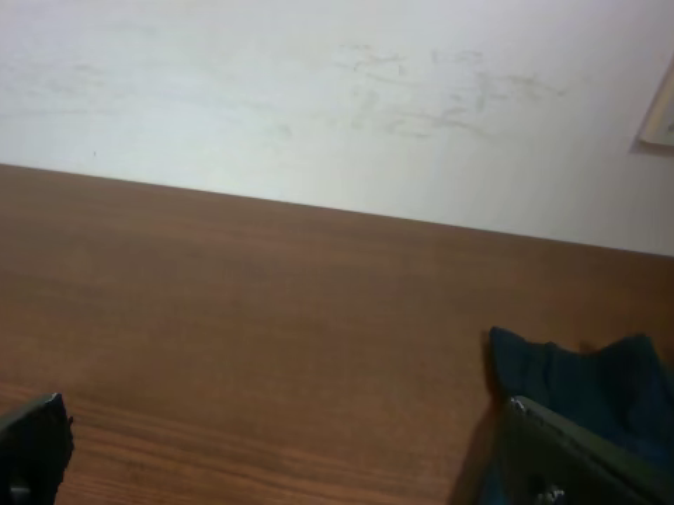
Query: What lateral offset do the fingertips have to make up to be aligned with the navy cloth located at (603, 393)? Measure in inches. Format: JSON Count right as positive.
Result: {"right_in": 9.4}
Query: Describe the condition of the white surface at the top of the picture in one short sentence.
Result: It is marked with faint scuffs and smudges.
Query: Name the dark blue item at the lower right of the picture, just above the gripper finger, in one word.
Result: Cloth
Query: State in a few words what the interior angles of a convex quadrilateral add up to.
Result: 360 degrees
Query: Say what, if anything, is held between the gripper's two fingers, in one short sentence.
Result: The gripper isn't holding anything between its fingers.
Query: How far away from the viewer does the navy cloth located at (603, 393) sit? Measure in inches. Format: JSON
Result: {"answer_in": 13.4}
